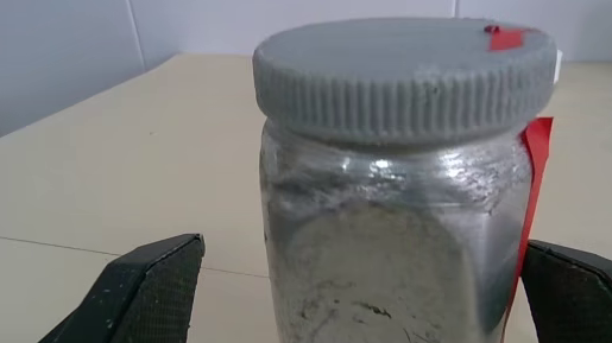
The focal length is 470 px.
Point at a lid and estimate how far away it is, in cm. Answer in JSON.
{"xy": [404, 71], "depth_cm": 5.9}
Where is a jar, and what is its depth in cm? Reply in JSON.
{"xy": [396, 328], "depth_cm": 8.3}
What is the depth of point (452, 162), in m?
0.065
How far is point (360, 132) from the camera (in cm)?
6.3
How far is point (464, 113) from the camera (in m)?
0.061
